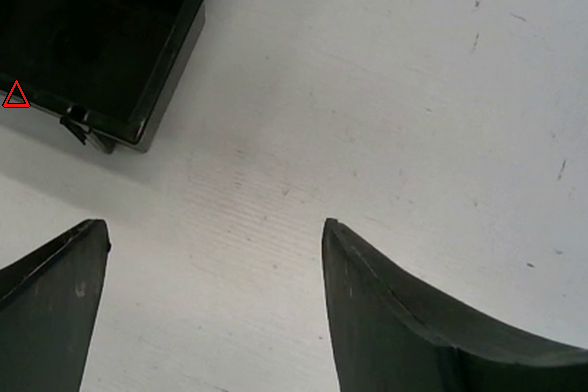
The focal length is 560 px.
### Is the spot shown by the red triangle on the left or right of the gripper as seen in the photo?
left

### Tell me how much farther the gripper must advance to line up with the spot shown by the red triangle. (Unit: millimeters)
133

